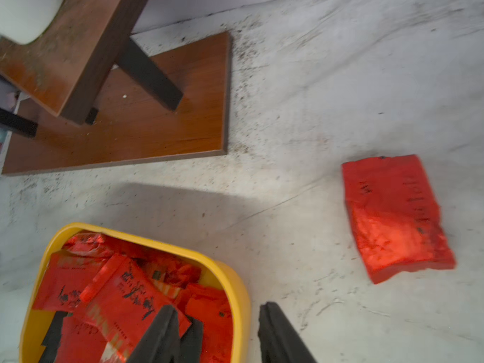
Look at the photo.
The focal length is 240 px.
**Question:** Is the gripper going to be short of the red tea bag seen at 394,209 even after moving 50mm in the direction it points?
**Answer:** Yes

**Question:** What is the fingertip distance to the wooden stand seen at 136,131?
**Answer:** 0.282m

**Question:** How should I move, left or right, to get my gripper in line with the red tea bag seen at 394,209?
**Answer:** Right

